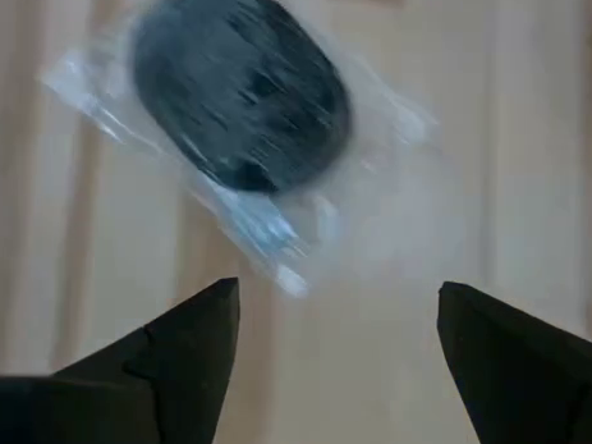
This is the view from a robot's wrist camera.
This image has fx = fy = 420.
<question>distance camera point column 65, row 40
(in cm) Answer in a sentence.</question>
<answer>That's 17.1 centimeters.</answer>
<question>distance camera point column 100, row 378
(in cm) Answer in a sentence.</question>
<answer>That's 5.7 centimeters.</answer>
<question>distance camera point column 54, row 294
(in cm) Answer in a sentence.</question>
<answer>That's 16.2 centimeters.</answer>
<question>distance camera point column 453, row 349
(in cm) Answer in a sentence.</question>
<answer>That's 9.4 centimeters.</answer>
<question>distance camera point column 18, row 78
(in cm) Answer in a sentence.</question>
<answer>That's 16.8 centimeters.</answer>
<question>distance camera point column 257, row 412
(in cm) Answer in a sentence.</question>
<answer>That's 16.5 centimeters.</answer>
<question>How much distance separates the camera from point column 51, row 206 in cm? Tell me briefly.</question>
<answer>16.5 centimeters or so.</answer>
